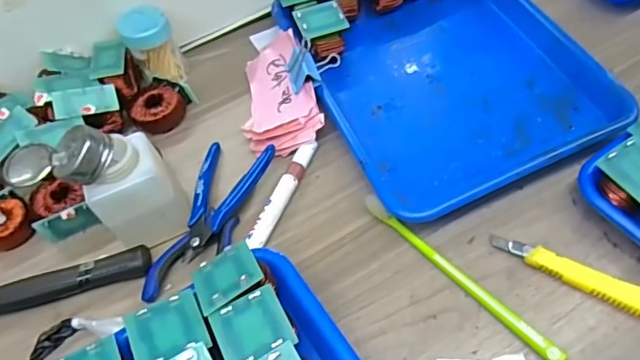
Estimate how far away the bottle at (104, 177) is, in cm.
38.9
